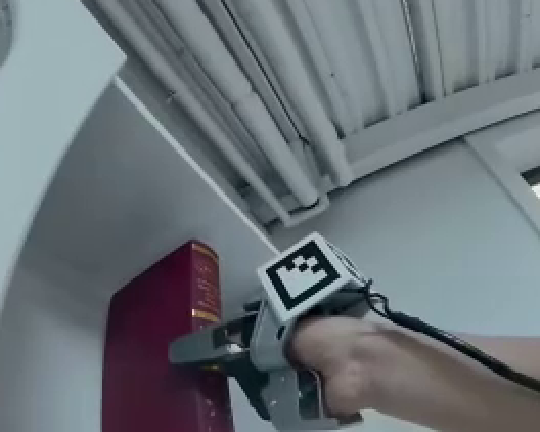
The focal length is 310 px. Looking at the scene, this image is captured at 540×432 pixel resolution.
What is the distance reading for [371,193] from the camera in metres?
1.42

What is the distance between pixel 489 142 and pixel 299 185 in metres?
0.94

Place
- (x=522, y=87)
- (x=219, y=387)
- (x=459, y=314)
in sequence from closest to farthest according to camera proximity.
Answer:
(x=219, y=387)
(x=459, y=314)
(x=522, y=87)

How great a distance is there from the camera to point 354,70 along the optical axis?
135.5 cm

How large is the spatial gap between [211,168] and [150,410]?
3.594ft

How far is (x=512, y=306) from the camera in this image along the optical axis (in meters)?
0.79

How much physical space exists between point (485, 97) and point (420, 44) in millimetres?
409

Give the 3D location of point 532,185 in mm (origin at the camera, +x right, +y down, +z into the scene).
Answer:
(1373, -256, 1316)

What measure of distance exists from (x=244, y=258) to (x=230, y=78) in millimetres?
627

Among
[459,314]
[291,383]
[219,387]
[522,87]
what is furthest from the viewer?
[522,87]

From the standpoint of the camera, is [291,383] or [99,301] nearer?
[291,383]

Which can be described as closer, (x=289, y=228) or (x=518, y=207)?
(x=518, y=207)

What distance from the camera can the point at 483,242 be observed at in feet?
3.24

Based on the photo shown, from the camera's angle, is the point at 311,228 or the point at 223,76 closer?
the point at 223,76

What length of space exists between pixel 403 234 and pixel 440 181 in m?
0.33

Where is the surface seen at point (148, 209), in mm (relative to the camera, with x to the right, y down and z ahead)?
(-151, -11, 402)

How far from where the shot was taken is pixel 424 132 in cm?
131.0

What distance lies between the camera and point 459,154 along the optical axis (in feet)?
4.31

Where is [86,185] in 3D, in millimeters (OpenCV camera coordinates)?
(-210, -42, 362)

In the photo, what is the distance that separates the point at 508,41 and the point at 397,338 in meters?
1.77

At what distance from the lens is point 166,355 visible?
1.014ft

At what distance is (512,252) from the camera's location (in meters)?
0.90

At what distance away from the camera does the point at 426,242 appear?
1.11m
